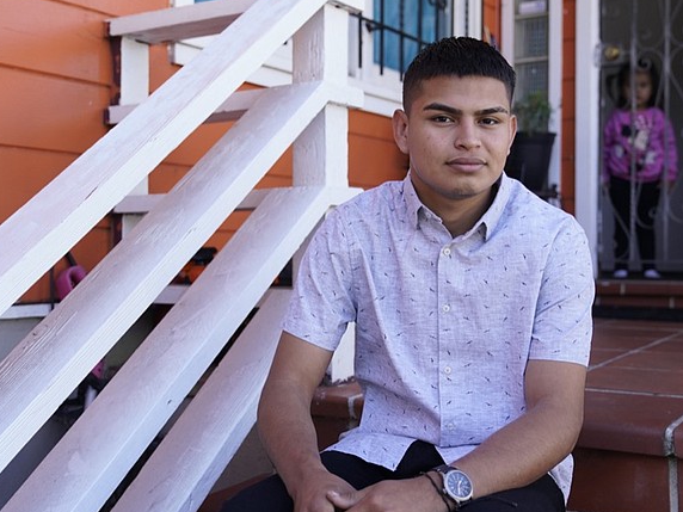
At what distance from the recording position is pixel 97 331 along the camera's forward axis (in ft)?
5.20

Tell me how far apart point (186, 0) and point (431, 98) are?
1605 millimetres

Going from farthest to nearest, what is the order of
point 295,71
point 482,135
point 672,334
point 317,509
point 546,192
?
point 546,192 > point 672,334 > point 295,71 > point 482,135 > point 317,509

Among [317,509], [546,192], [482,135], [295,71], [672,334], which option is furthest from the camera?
[546,192]

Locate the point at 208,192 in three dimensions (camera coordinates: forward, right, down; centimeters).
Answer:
(190, -29, -14)

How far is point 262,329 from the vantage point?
208cm

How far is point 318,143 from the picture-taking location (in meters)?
2.23

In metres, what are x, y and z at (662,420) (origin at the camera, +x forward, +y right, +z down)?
(1.76, 0.65, 0.33)

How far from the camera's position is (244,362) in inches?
77.9

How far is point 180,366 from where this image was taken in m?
1.78

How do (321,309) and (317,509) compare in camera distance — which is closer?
(317,509)

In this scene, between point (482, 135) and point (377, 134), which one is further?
point (377, 134)

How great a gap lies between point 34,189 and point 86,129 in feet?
0.86

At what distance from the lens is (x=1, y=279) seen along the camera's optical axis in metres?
1.32

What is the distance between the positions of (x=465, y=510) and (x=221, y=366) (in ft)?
2.82

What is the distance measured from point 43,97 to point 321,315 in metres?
1.30

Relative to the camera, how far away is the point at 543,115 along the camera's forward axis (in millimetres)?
4601

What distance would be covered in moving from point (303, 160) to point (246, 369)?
0.59 m

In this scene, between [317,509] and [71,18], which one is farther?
[71,18]

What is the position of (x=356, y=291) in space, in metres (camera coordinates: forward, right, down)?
(1.57, 0.03, 0.06)

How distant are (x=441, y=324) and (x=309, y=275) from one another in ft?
0.84

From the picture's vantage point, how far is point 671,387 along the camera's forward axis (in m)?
2.19

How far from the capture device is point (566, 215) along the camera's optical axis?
1.54 m
